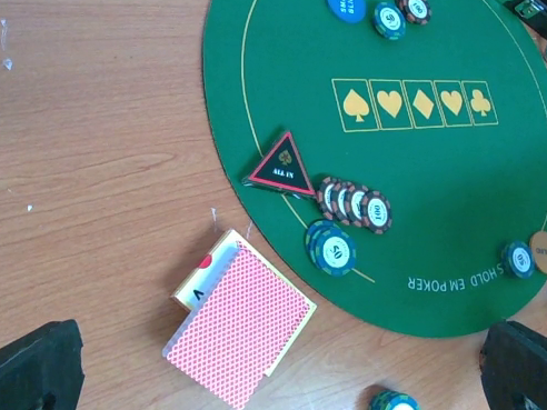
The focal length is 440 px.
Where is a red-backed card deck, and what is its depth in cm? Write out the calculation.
Location: (232, 337)
Edge pixels: (200, 382), (277, 276)
Span in the image = sqrt((277 - 200)**2 + (382 - 276)**2) = 131 px
True span ~ 8.8 cm
Depth = focal length * true span / span in the image = 440 * 8.8 / 131 = 29.6 cm
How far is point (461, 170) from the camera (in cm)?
47.1
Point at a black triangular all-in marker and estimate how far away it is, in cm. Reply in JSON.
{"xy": [279, 172], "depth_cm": 36.5}
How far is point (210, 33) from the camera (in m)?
0.382
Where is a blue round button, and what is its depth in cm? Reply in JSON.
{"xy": [346, 1], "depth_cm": 45.4}
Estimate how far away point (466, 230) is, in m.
0.453
